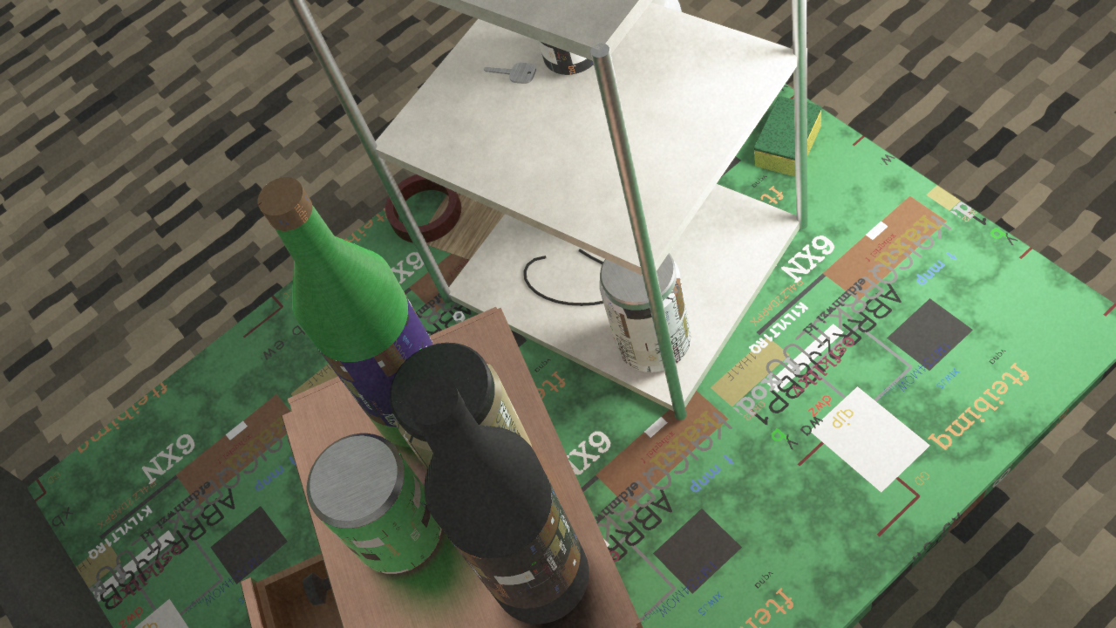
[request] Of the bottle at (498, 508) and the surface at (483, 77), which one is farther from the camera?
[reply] The surface at (483, 77).
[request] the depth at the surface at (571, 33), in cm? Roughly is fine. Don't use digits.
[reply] Eighty-three centimetres.
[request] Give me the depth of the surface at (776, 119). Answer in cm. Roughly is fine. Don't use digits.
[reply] One hundred forty-six centimetres.
